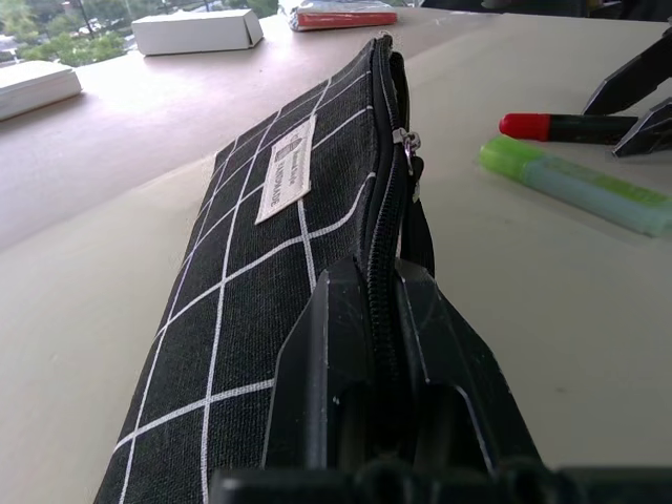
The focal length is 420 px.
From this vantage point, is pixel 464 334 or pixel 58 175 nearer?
pixel 464 334

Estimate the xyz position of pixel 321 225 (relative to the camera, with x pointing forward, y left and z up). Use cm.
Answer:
(12.5, 0.5, 0.9)

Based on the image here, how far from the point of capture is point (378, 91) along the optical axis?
143 mm

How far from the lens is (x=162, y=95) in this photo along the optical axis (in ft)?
1.50

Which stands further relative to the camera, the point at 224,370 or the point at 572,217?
the point at 572,217

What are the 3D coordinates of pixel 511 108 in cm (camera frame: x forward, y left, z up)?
(34.6, -14.7, 12.3)

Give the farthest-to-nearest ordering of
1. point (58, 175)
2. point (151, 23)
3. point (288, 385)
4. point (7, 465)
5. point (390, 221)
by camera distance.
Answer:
1. point (151, 23)
2. point (58, 175)
3. point (7, 465)
4. point (390, 221)
5. point (288, 385)

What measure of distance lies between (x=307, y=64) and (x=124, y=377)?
1.429 ft

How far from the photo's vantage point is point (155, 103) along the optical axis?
43.7 cm

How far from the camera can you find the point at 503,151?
0.26m

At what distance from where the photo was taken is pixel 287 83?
45.0 cm

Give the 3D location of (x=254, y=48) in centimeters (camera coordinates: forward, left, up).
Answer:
(58.0, 11.8, 29.1)

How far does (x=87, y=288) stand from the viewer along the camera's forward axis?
0.22 metres

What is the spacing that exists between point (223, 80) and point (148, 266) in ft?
1.07

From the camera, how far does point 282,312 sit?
0.369 feet

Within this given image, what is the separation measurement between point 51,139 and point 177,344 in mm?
358

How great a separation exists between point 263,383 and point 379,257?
0.04 meters

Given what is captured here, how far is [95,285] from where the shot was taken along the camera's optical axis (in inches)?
8.65

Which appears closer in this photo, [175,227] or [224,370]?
[224,370]

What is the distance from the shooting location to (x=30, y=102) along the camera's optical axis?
1.462 feet

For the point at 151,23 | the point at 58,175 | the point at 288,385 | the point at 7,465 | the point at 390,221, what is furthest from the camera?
the point at 151,23

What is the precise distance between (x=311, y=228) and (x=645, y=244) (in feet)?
0.63

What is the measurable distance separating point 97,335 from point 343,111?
0.501ft
